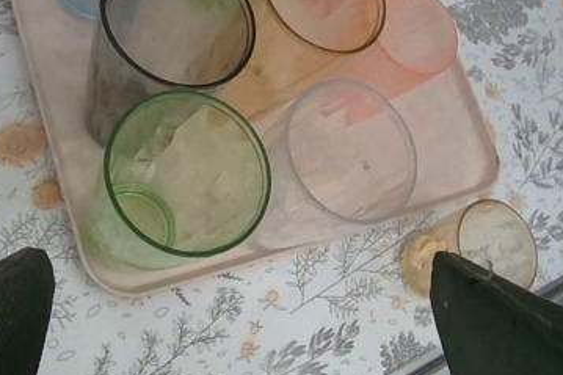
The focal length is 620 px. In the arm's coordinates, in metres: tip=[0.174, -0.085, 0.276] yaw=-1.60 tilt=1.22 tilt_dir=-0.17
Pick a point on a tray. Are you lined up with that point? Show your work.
Tray: at (457, 159)
Where the gripper would land if it went straight down: (89, 340)
Error right in the image ≈ 0.310 m
Error up in the image ≈ 0.167 m
Image right, in the arm's axes = (cos(yaw), sin(yaw)) = (cos(-1.60), sin(-1.60)) = (-0.029, -1.000)
Image up, in the arm's axes = (-sin(yaw), cos(yaw)) = (1.000, -0.029)
Move = error right * image right + error up * image up = 0.310 * (-0.029, -1.000) + 0.167 * (1.000, -0.029) = (0.158, -0.315) m
Goal = tip + move = (0.174, -0.085) + (0.158, -0.315) = (0.332, -0.400) m
Length of the move = sqrt(0.158^2 + (-0.315)^2) = 0.352 m
Lined up (within 0.02 m)? 0.352 >= 0.02, so no
